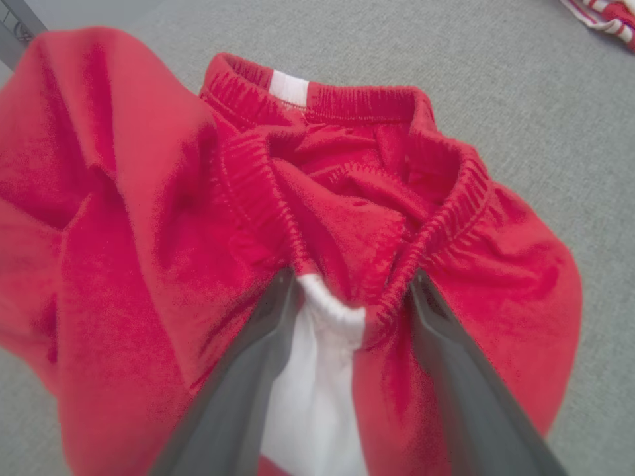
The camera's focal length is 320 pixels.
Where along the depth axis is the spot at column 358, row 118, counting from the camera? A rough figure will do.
It's roughly 17 centimeters from the lens.
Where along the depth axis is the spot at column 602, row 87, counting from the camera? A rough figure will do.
It's roughly 18 centimeters from the lens.
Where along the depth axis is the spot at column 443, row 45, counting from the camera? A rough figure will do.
It's roughly 20 centimeters from the lens.
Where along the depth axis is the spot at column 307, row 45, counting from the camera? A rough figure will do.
It's roughly 21 centimeters from the lens.
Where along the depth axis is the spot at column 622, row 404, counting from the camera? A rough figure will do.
It's roughly 12 centimeters from the lens.
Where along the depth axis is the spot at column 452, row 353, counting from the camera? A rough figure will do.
It's roughly 7 centimeters from the lens.
